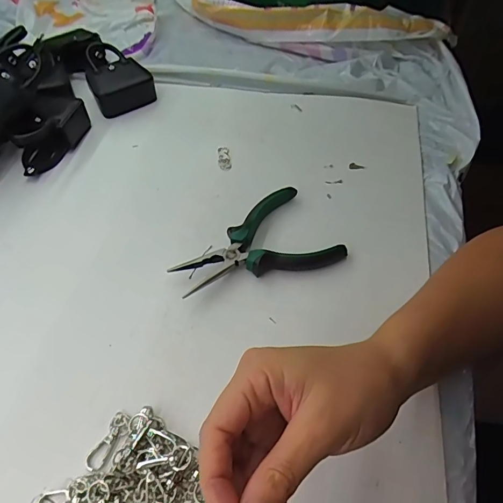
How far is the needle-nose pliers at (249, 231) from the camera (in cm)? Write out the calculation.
Edge pixels: (169, 273), (295, 189)
Physical size across the line of sight ≈ 14.2 cm
Size in pixels = √((295 - 169)² + (273 - 189)²) = 151 px
Focal length ≈ 400 px
Depth = focal length × physical size / size in pixels = 400 × 14.2 / 151 = 37.6 cm
